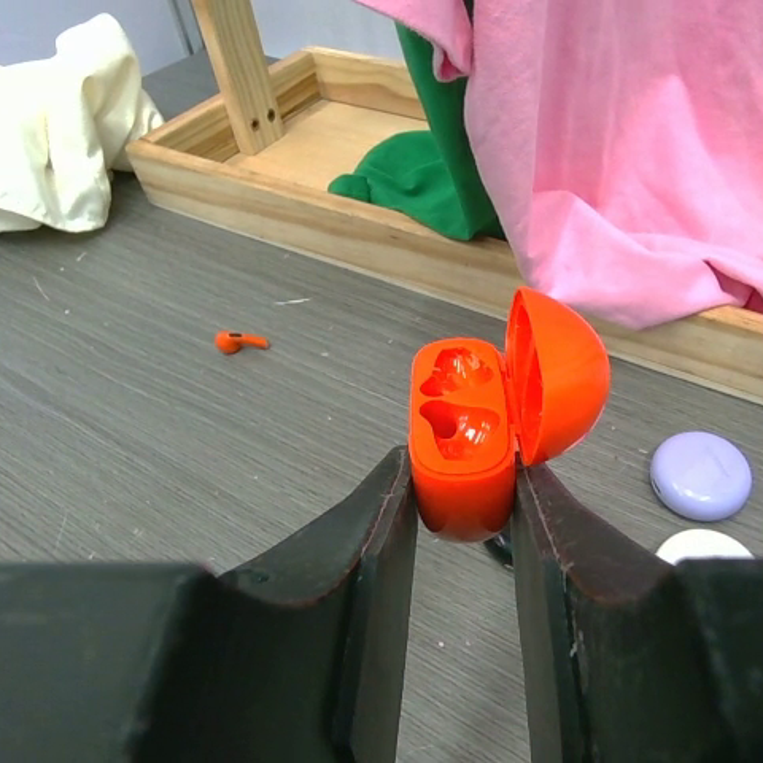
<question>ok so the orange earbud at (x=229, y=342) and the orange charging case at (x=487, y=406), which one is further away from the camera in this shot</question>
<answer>orange earbud</answer>
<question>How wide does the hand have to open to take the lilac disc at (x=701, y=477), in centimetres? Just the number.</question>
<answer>5</answer>
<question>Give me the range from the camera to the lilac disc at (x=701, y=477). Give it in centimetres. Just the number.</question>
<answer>31</answer>
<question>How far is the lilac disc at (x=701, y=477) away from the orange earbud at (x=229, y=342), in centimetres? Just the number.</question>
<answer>29</answer>
